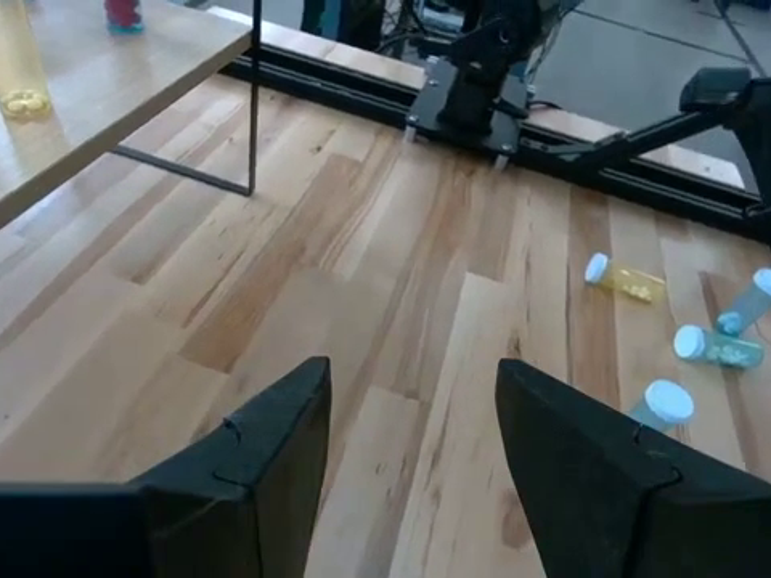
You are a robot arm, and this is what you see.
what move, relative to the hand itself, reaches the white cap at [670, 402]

right by 16.4 cm / down by 11.0 cm / forward by 17.0 cm

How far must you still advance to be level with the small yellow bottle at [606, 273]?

34.3 cm

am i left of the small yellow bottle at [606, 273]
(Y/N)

Y

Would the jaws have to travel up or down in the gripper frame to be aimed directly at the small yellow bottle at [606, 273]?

down

